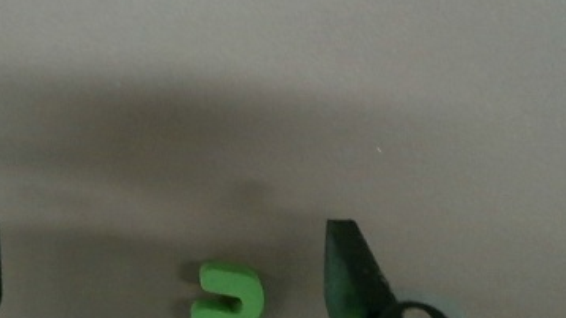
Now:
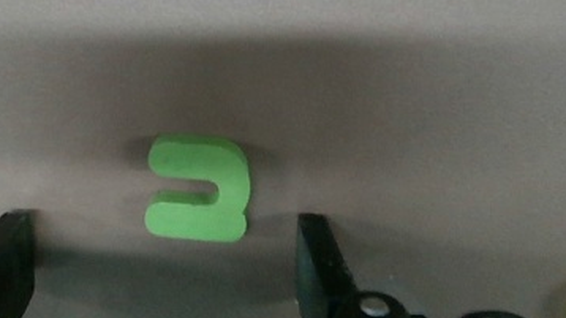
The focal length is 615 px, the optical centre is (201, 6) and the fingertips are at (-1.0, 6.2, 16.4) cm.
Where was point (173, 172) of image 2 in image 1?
[215, 290]
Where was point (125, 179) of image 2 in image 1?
[178, 289]
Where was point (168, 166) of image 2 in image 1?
[213, 286]
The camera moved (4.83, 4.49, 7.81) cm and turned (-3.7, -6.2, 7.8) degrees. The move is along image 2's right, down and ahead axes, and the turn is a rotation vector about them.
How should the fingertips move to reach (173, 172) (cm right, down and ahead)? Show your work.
Match in image 1: (215, 290)
Lens distortion: small
Without the rotation = (215, 290) rotated by (3.7, 6.2, -7.8) degrees = (316, 237)
Parallax in x = 316 - 173 = 143 px
Pixels from centre = 316 - 201 = 115 px
Depth = (focal length * move right - pixels from centre * move ahead) / parallax = (615 * 4.83 - 115 * 7.81) / 143 = (2970.45 - 898.15) / 143 = 2072.3 / 143 = 14.5 cm
Right of the camera = (x - centre x) * depth / focal length = (173 - 201) * 14.5 / 615 = -0.7 cm
Down from the camera = (y - centre y) * depth / focal length = (172 - 6) * 14.5 / 615 = 3.9 cm
From the fingertips = (right, down, depth) - fingertips = (-0.7, 3.9, 14.5) - (-1.0, 6.2, 16.4) = (0.3, -2.3, -1.9) cm
Between the fingers? no
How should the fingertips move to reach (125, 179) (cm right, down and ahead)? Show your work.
Match in image 1: (178, 289)
Lens distortion: small
Without the rotation = (178, 289) rotated by (3.7, 6.2, -7.8) degrees = (279, 240)
Parallax in x = 279 - 125 = 154 px
Pixels from centre = 279 - 201 = 78 px
Depth = (focal length * move right - pixels from centre * move ahead) / parallax = (615 * 4.83 - 78 * 7.81) / 154 = (2970.45 - 609.18) / 154 = 2361.27 / 154 = 15.3 cm
Right of the camera = (x - centre x) * depth / focal length = (125 - 201) * 15.3 / 615 = -1.9 cm
Down from the camera = (y - centre y) * depth / focal length = (179 - 6) * 15.3 / 615 = 4.3 cm
From the fingertips = (right, down, depth) - fingertips = (-1.9, 4.3, 15.3) - (-1.0, 6.2, 16.4) = (-0.9, -1.9, -1.1) cm
Between the fingers? no
